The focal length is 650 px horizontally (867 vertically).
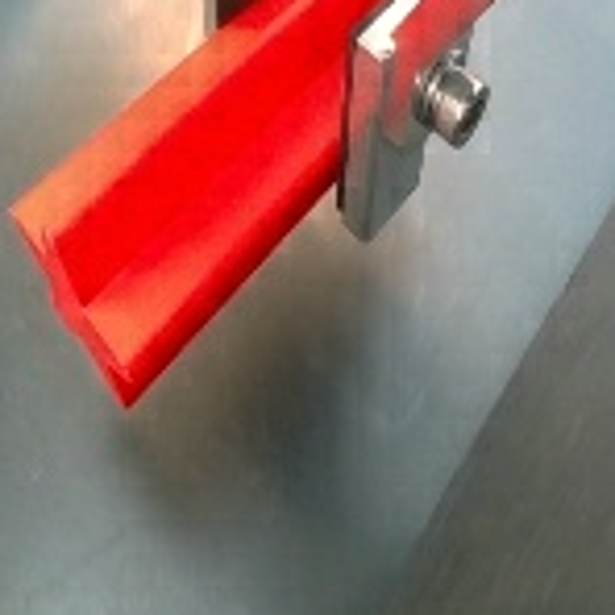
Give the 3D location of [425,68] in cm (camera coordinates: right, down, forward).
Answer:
(2.2, -3.3, 11.8)

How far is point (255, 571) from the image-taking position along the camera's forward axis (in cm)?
14.6

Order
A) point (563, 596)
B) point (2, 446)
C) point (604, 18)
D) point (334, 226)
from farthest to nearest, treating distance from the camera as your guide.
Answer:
point (604, 18) → point (334, 226) → point (2, 446) → point (563, 596)

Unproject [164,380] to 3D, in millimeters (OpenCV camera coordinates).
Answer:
(-36, 14, 164)

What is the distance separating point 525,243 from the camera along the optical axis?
0.607ft

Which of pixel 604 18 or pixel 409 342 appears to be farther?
pixel 604 18

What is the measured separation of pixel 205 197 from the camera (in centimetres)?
13.5

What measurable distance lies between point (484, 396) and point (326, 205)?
59 mm

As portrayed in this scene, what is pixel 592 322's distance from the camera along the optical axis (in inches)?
6.04

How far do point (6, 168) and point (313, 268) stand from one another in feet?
0.314

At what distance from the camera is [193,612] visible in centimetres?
14.2

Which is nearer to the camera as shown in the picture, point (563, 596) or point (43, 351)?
point (563, 596)

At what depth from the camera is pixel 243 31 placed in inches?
5.49

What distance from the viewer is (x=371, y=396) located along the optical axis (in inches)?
6.47

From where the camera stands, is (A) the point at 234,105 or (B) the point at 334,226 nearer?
(A) the point at 234,105

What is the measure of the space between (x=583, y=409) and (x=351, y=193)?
0.058 m

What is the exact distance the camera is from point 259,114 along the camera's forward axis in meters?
0.140

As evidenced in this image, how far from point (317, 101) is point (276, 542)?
0.247 ft

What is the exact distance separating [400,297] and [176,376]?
6.2cm

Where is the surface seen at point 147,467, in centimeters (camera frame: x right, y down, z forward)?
(-3.8, 2.8, 15.5)

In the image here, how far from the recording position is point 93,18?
0.217 meters

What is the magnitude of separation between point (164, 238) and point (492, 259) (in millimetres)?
96

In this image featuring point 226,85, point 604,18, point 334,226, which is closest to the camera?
point 226,85
